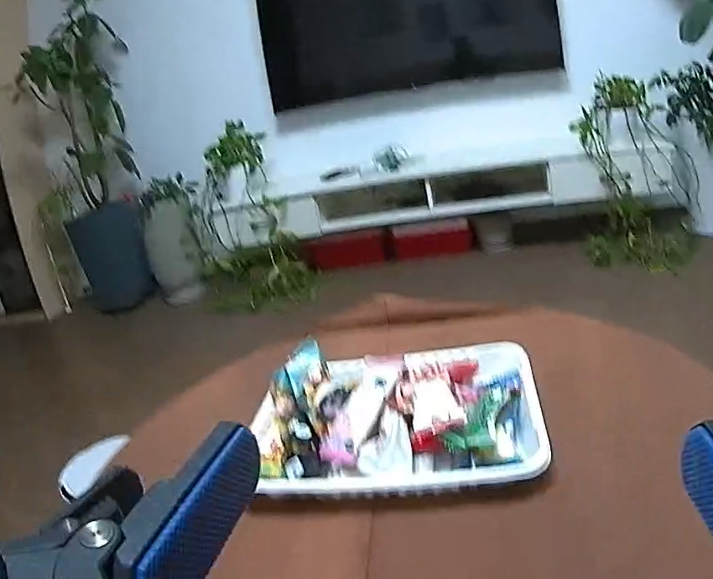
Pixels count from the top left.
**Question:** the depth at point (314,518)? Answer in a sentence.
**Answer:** It's roughly 0.40 m from the lens.

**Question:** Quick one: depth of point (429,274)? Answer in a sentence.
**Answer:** Point (429,274) sits about 2.17 m away.

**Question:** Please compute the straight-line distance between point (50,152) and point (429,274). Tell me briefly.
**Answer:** Around 2.31 m.

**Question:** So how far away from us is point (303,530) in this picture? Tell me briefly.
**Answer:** Roughly 0.39 m.

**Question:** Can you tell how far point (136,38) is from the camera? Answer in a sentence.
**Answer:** The depth is 2.36 m.

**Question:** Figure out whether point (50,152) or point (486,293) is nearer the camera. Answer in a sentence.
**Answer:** The closer one is point (486,293).

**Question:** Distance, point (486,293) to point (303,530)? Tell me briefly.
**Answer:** Best guess: 1.59 m.

